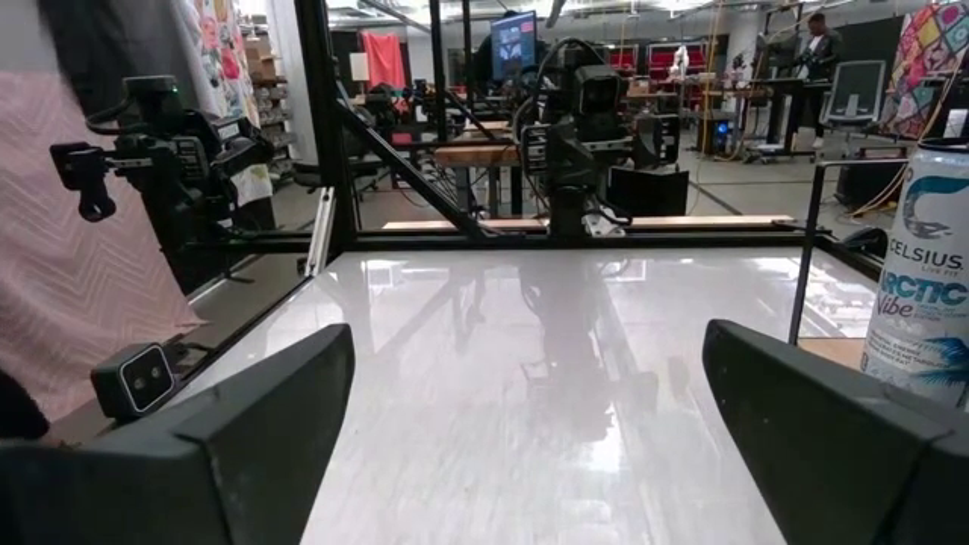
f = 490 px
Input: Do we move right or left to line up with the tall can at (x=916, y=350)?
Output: Pretty sure it's right.
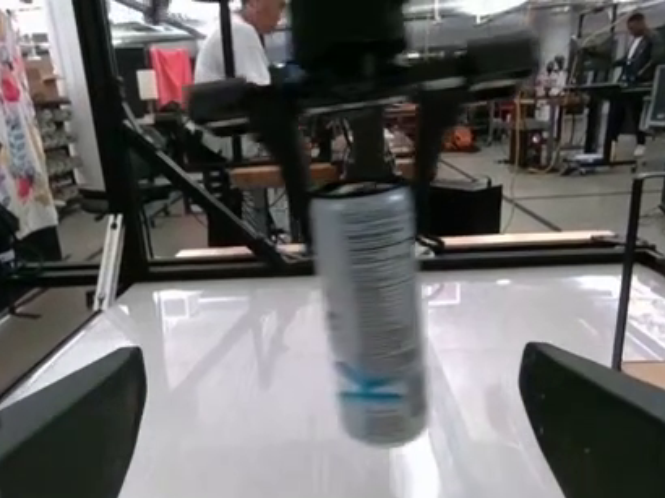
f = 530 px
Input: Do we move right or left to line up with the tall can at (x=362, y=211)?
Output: Pretty sure it's right.
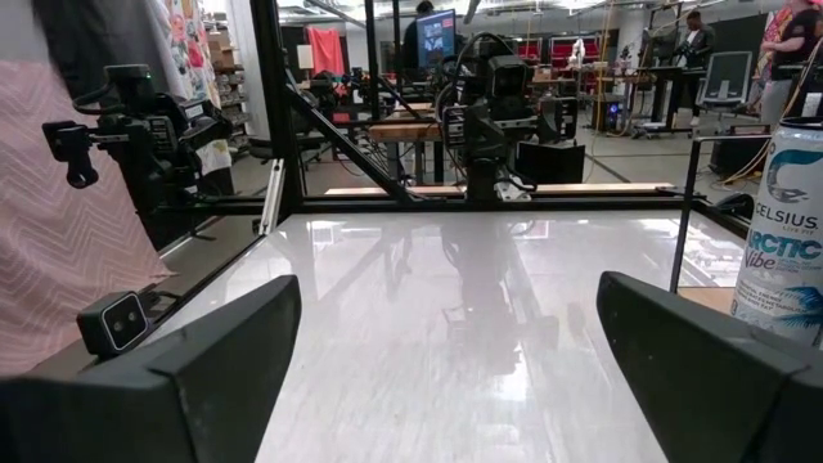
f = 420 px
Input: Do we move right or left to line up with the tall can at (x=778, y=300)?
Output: Pretty sure it's right.
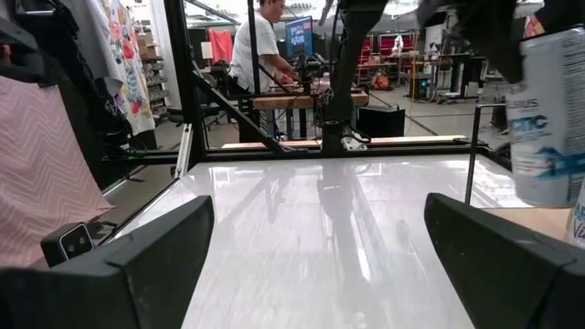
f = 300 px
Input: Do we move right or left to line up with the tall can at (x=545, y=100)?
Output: Pretty sure it's right.
